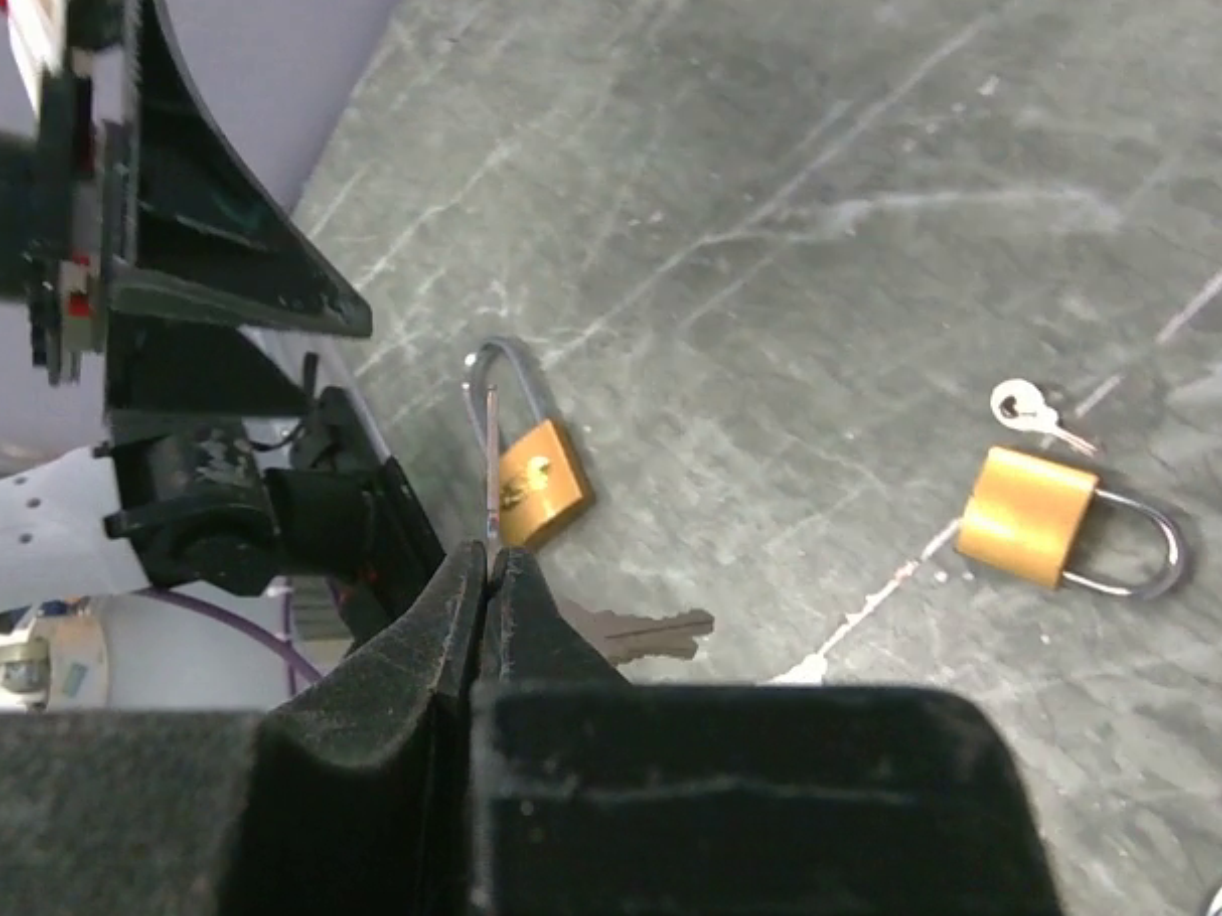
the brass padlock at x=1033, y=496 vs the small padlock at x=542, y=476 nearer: brass padlock
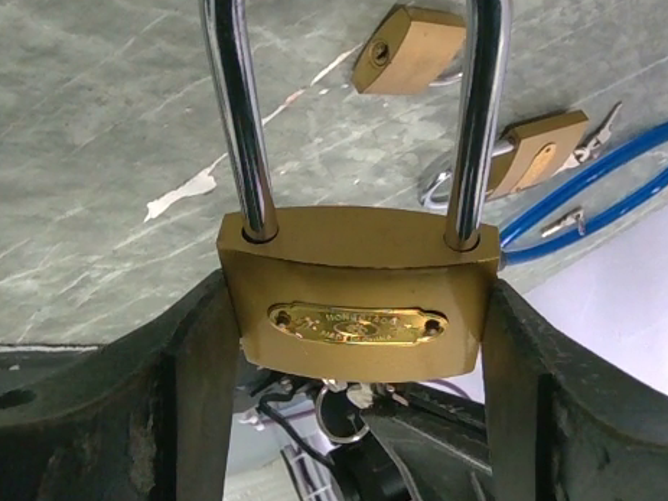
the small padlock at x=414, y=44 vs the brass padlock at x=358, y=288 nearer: brass padlock
